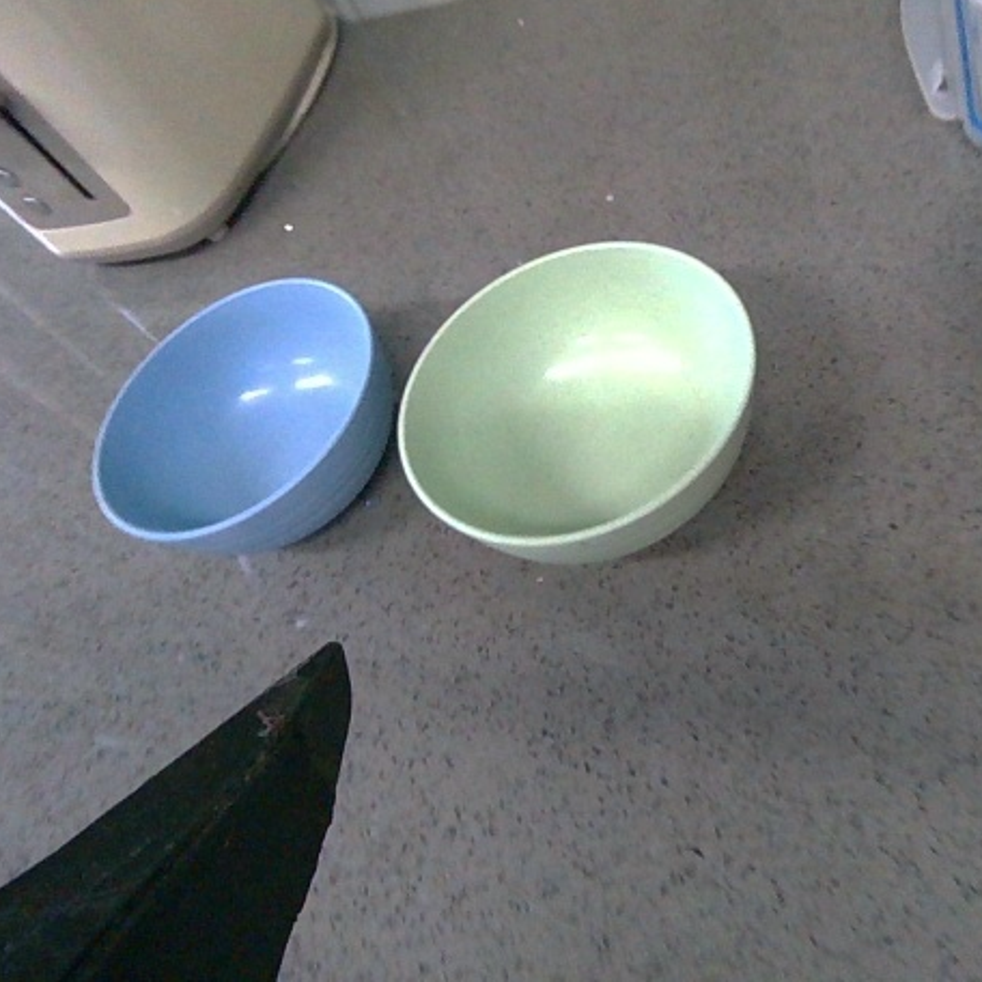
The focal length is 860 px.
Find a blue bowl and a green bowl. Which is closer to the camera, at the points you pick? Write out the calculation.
Blue bowl: at (244, 414), depth ~ 40.3 cm
Green bowl: at (578, 401), depth ~ 35.4 cm
Compare the depths: 35.4 < 40.3
Closer: green bowl
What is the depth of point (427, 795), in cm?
29.4
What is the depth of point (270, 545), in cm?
33.8
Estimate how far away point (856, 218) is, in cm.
37.9
